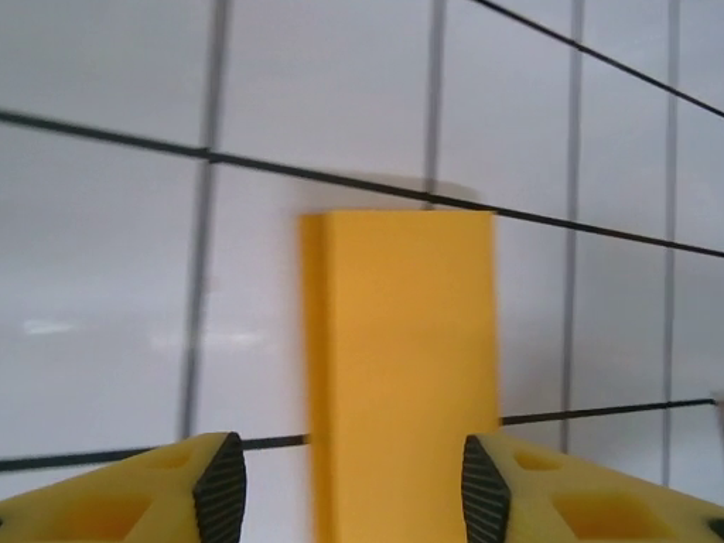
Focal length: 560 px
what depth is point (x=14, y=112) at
Estimated at 15.9cm.
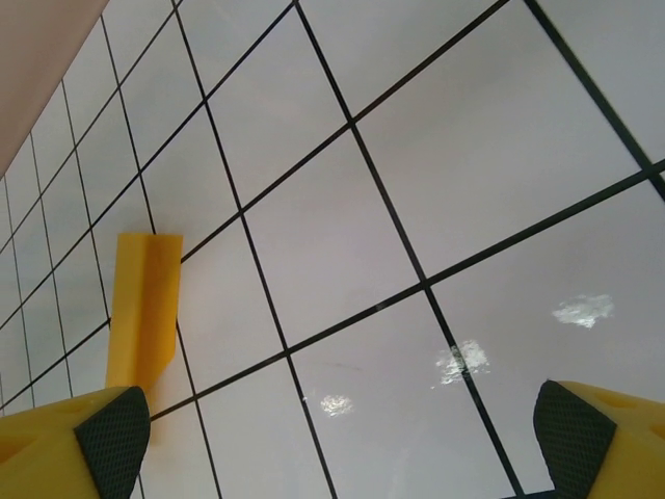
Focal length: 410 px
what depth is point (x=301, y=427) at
Estimated at 24.2cm.
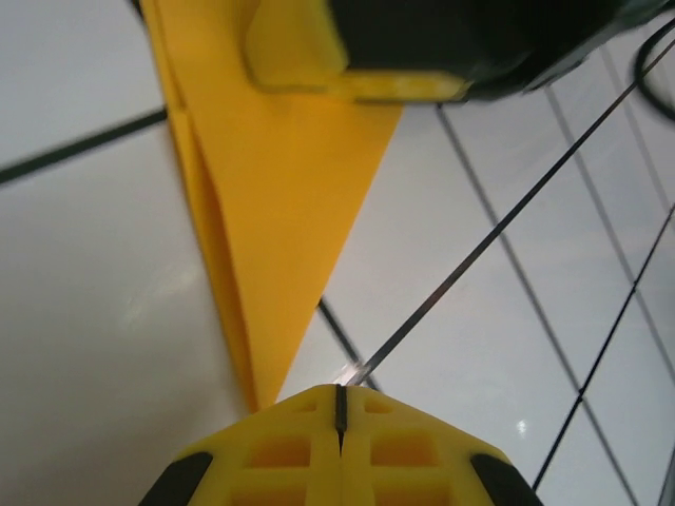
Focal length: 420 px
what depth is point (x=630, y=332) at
Estimated at 25.6cm.
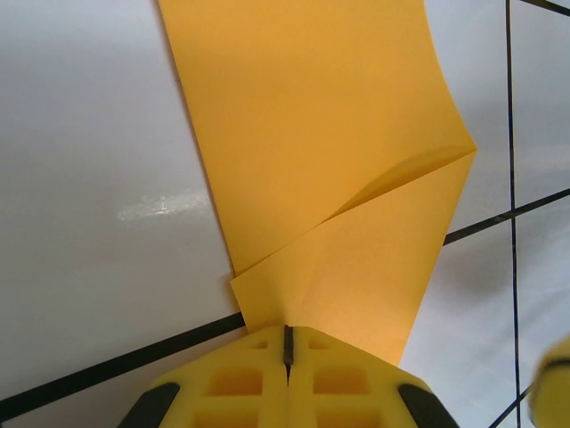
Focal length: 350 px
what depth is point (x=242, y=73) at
Estimated at 8.6cm.
